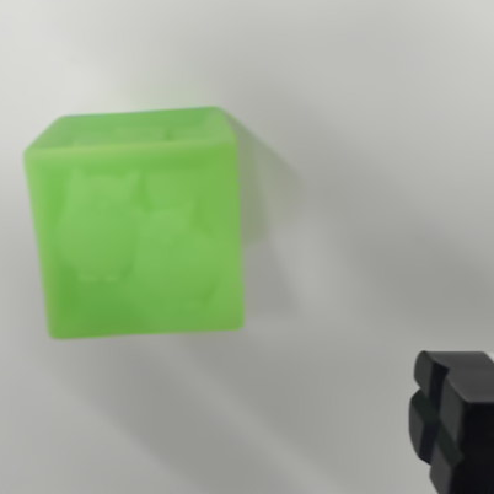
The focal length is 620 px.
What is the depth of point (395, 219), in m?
0.217
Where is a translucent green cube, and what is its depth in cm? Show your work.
Pixel: (135, 202)
Edges: (36, 228), (238, 217)
Size in pixels = √((238 - 36)² + (228 - 217)²) = 202 px
True size ≈ 5.3 cm
Depth = focal length · true size / size in pixels = 620 · 5.3 / 202 = 16.3 cm
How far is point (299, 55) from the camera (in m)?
0.201
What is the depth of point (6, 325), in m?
0.227
